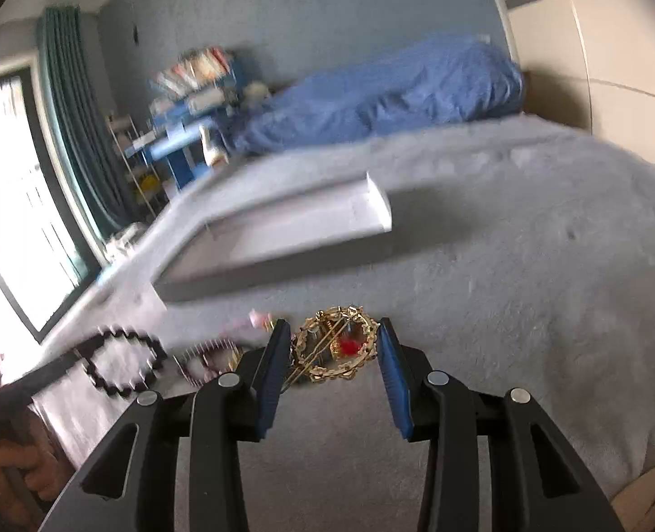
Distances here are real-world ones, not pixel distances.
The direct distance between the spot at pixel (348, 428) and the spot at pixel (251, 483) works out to 2.7 inches.
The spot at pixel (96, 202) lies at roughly 57.0 inches from the camera.
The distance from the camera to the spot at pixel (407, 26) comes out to 48.9 inches.
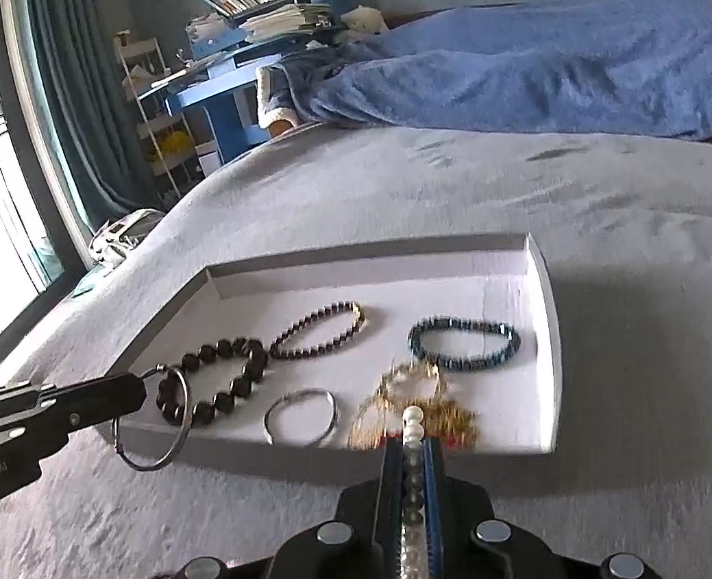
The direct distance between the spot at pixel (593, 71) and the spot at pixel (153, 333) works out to 38.0 inches.
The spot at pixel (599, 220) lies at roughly 14.5 inches from the camera.
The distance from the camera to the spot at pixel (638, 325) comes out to 9.1 inches.
